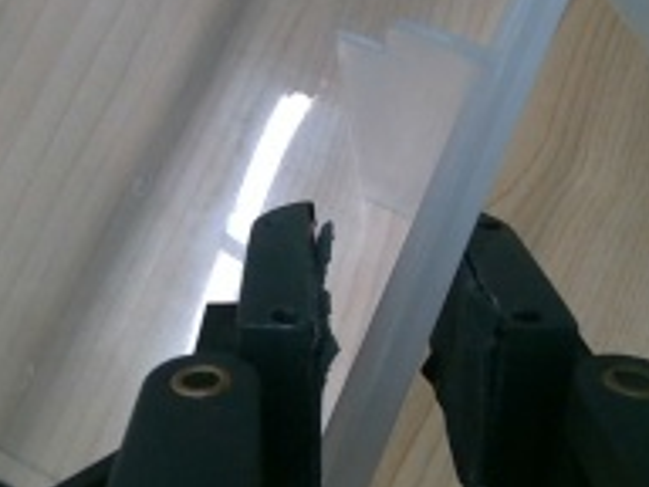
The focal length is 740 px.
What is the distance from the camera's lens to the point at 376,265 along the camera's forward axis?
176 millimetres

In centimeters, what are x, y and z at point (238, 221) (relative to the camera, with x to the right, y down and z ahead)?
(-2.1, -0.5, 18.0)

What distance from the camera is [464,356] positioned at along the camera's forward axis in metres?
0.085

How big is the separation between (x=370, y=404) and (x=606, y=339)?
0.350ft

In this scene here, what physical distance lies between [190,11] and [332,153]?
54 millimetres

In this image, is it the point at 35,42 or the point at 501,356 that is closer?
the point at 501,356

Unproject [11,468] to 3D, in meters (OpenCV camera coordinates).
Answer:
(-0.075, 0.054, 0.175)

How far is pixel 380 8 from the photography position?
186 millimetres

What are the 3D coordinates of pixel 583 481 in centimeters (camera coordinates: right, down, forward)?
(2.5, 2.3, 7.2)

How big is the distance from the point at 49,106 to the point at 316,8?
74mm

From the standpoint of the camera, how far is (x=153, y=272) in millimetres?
180

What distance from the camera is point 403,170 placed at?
0.177 metres

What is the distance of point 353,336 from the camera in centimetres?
17.4

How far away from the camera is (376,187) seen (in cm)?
17.9

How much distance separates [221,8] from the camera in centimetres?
18.9

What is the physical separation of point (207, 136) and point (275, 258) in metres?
0.099

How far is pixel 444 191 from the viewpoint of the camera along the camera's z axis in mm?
84

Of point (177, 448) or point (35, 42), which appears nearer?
point (177, 448)

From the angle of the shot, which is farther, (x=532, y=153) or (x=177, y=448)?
(x=532, y=153)

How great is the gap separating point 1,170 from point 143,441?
144mm
